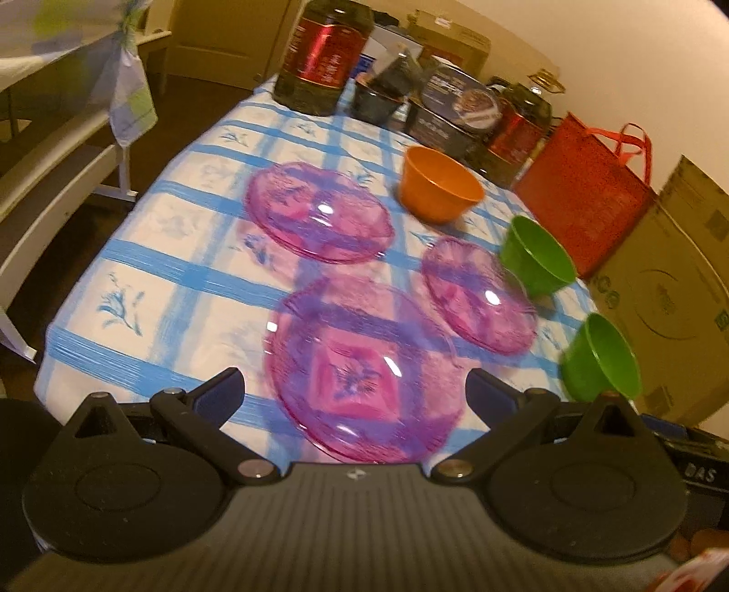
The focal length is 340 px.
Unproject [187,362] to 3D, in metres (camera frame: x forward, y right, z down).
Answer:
(0.245, -0.135, 0.059)

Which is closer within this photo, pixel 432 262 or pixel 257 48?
pixel 432 262

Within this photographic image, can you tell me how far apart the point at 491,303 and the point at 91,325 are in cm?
46.5

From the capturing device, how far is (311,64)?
1.890 ft

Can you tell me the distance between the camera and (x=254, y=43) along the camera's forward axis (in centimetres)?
153.9

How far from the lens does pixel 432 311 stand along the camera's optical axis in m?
0.393

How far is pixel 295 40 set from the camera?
1.831 ft

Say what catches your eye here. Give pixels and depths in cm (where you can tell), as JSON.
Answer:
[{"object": "white chair", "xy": [70, 194], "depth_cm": 55.5}, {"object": "orange bowl", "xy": [439, 184]}]

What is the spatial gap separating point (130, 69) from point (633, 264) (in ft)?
4.040

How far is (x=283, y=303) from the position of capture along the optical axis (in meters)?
0.291

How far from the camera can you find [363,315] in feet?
1.113

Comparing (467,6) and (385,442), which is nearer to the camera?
(385,442)

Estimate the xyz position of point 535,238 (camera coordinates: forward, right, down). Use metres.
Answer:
(0.533, 0.315, -0.087)

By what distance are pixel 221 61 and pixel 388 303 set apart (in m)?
2.057

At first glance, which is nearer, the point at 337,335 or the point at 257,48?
the point at 337,335

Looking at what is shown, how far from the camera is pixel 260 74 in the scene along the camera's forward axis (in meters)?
1.687

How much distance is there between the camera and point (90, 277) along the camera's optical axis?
0.246m

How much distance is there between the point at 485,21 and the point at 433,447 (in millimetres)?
2024
